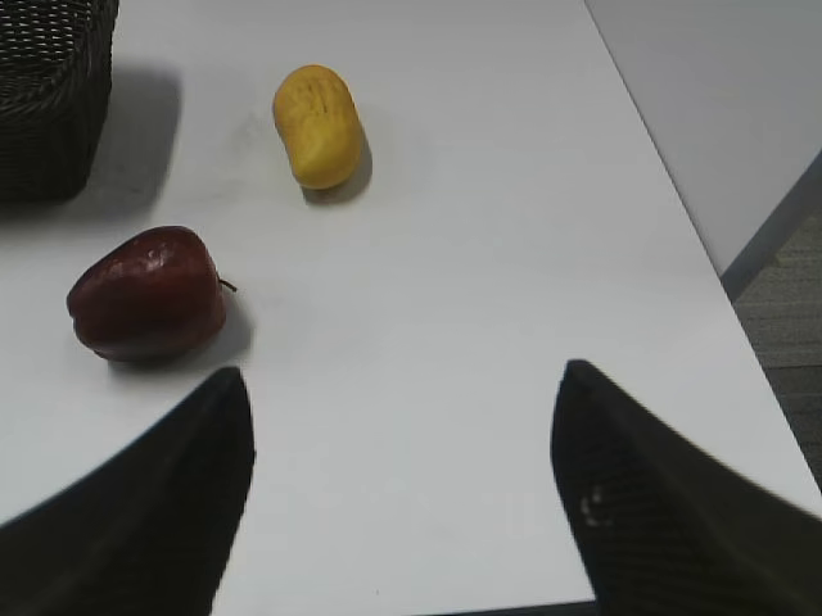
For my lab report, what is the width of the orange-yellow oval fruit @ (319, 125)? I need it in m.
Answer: 0.060 metres.
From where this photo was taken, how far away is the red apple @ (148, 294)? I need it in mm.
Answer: 353 millimetres.
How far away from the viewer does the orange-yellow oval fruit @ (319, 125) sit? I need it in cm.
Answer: 47.0 centimetres.
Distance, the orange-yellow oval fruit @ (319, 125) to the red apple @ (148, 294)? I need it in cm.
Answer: 18.8 centimetres.
